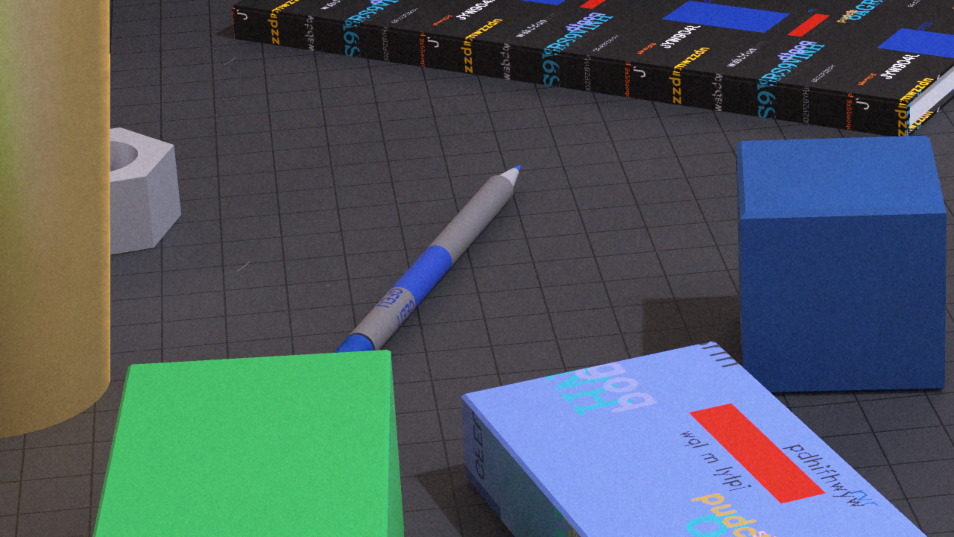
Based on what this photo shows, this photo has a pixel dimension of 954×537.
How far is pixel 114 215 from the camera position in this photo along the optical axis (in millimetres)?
763

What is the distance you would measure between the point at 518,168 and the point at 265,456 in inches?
9.71

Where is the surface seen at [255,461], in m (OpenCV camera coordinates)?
(-0.042, 0.037, 0.560)

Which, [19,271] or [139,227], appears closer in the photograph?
[19,271]

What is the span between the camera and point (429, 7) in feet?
2.966

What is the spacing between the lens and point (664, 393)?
62.8cm

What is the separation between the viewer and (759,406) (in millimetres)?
620

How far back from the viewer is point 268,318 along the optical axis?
72.6 centimetres

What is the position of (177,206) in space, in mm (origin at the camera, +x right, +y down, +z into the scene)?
(-80, -16, 786)

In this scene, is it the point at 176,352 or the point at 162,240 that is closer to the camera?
the point at 176,352

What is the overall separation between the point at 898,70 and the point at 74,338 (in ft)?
0.894

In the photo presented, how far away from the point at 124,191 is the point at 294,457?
216 millimetres

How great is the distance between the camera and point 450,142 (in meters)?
0.828

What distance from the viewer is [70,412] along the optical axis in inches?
26.77

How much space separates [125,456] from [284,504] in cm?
3.9

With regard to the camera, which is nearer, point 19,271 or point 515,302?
point 19,271

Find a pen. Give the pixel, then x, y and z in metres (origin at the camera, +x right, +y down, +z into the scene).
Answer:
(431, 265), at (-0.011, -0.001, 0.732)

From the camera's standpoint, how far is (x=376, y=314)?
70.5 cm
